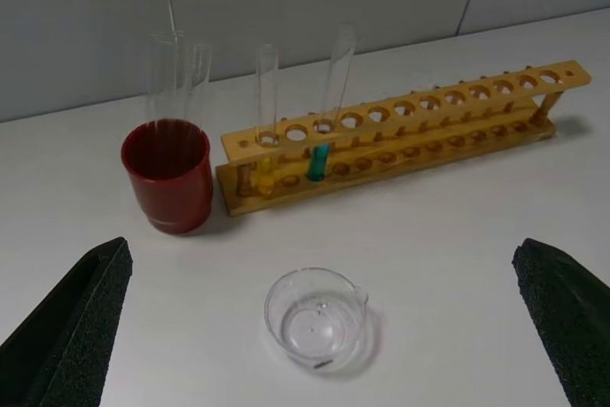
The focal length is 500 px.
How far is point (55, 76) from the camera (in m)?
0.57
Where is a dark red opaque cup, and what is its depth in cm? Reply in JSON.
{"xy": [165, 147], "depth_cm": 49.0}
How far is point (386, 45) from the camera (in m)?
0.69
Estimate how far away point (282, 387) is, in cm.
43.6
